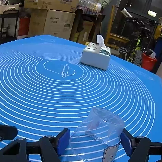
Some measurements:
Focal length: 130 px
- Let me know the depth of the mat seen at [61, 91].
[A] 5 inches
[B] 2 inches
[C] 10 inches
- [C]
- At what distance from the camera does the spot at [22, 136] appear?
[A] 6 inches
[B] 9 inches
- [A]
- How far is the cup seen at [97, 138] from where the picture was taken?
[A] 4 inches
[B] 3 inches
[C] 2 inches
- [A]
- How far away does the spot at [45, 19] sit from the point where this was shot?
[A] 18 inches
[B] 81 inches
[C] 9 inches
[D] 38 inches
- [D]
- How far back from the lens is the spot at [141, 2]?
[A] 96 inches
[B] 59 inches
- [A]
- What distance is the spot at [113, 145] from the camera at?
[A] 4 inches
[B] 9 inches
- [A]
